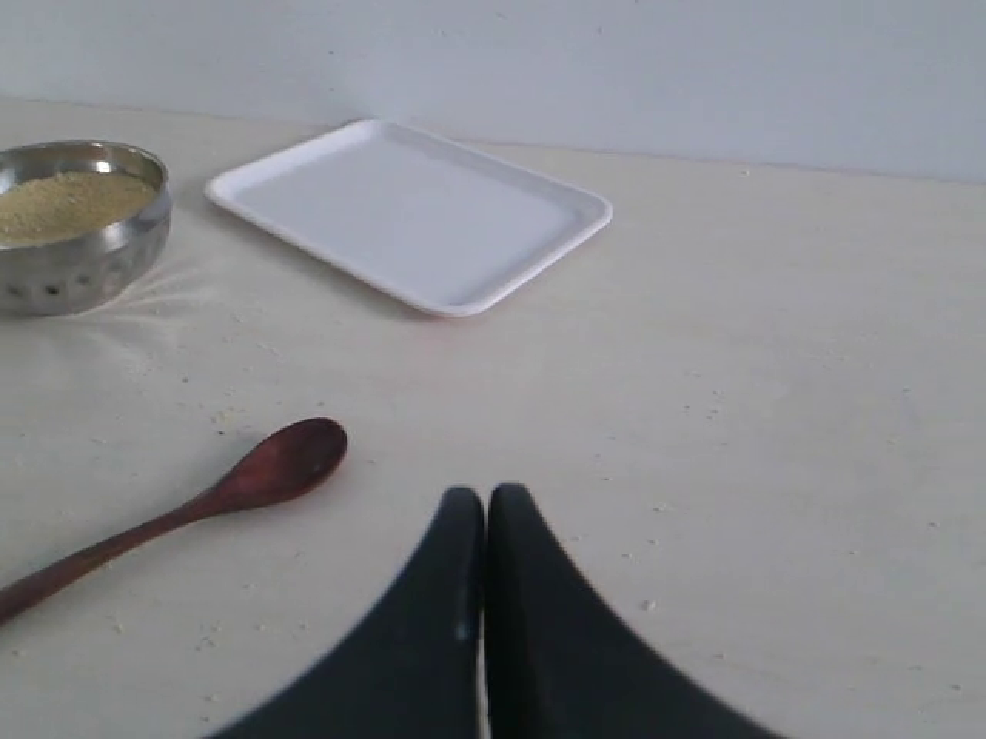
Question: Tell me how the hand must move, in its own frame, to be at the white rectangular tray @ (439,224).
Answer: The hand-frame displacement from the fingertips to the white rectangular tray @ (439,224) is 3.1 cm to the left, 4.3 cm down and 44.3 cm forward.

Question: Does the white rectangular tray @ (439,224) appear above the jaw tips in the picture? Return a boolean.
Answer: True.

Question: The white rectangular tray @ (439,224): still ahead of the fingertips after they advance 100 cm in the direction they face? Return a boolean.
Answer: false

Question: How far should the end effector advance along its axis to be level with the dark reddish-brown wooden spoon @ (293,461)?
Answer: Around 21.2 cm forward.

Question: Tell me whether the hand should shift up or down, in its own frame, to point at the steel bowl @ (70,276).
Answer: For pointing at the steel bowl @ (70,276), the required vertical shift in the gripper frame is down.

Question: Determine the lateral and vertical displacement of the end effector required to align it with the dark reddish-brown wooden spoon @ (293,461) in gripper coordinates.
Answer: It's 8.9 cm to the left and 10.6 cm down.

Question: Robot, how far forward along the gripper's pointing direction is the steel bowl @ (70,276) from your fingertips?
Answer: About 29.7 cm along the axis.

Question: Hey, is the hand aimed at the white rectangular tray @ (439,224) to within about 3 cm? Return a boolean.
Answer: false

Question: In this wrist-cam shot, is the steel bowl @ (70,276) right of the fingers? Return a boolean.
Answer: false

